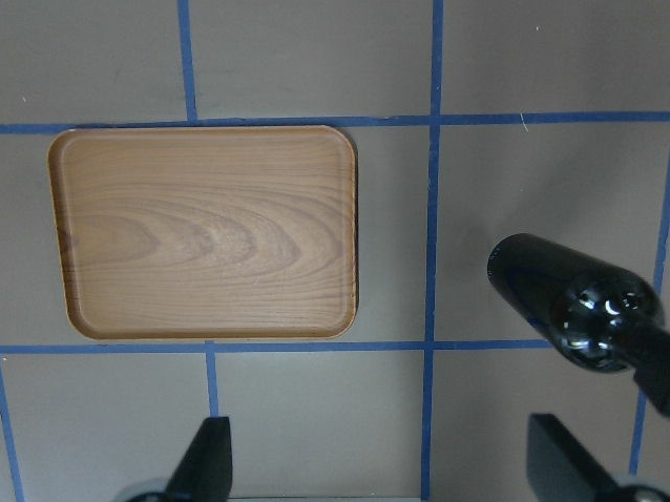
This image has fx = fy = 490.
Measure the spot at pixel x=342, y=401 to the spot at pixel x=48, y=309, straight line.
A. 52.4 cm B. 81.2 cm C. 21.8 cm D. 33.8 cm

D

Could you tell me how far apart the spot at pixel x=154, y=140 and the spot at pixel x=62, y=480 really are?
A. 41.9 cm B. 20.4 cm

A

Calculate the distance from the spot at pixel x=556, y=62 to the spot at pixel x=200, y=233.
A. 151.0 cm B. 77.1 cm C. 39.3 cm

C

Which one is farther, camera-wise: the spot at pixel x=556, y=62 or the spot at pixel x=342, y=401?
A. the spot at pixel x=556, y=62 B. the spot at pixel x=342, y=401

B

